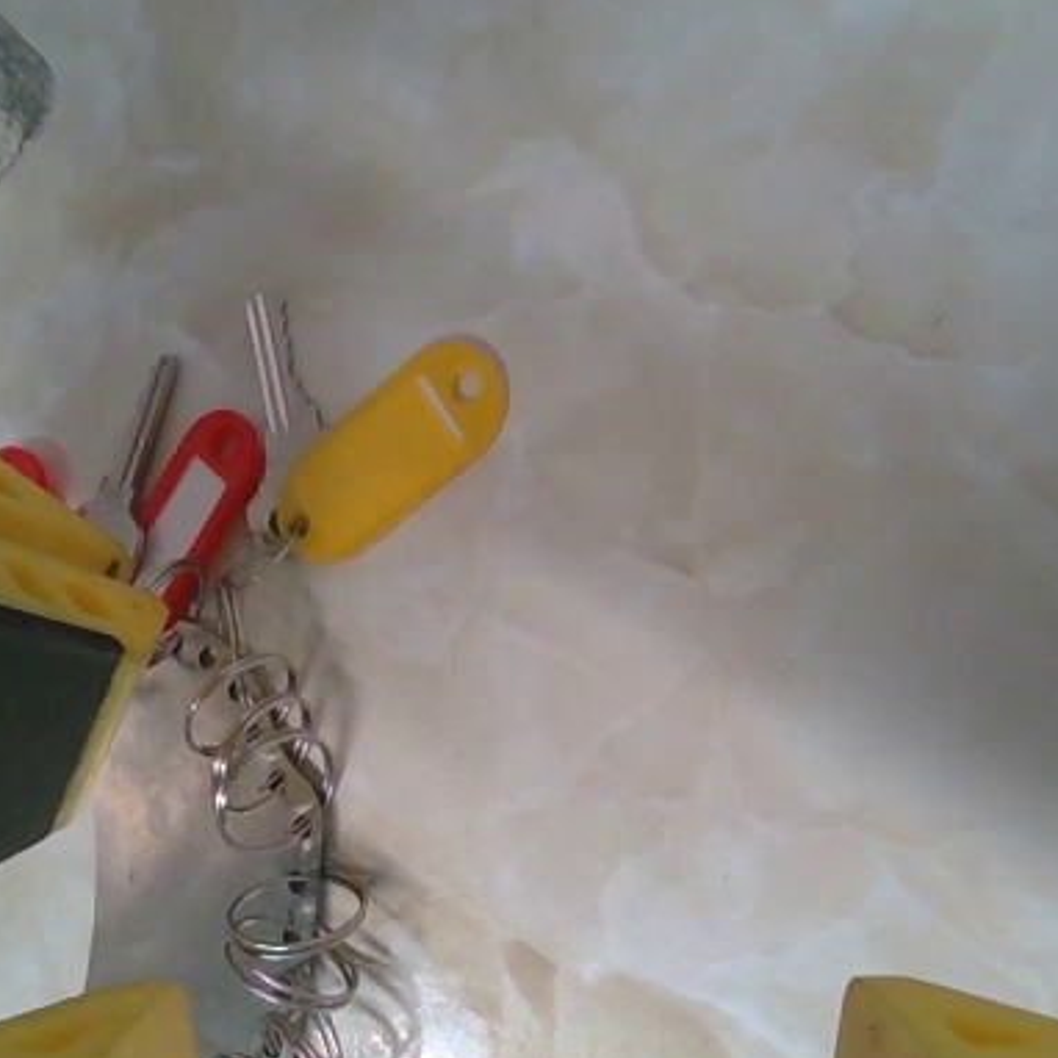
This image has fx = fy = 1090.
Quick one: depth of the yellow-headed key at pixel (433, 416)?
roughly 0.189 m
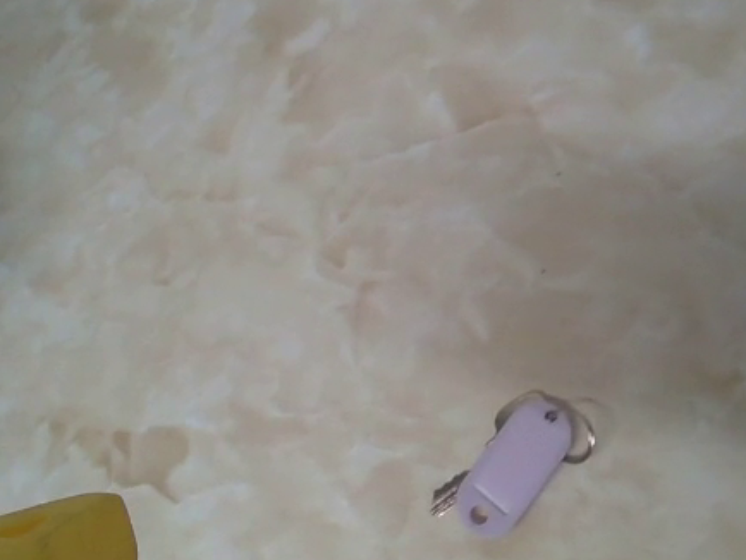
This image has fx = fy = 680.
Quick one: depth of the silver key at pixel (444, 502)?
roughly 0.228 m
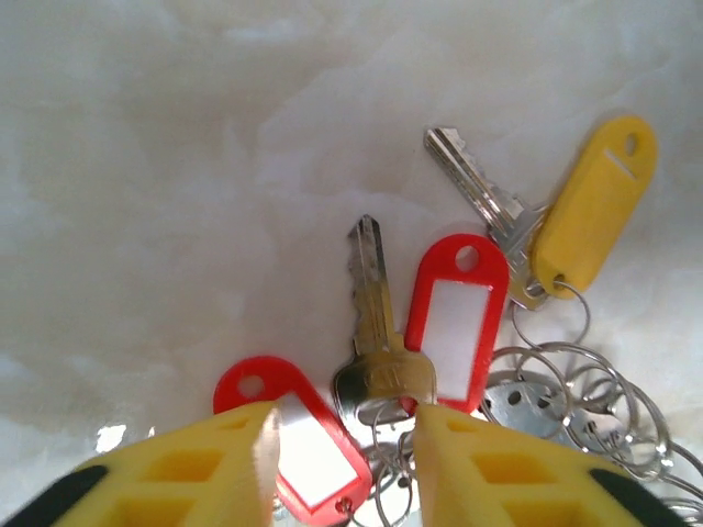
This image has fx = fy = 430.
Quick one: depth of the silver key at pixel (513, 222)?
roughly 0.106 m
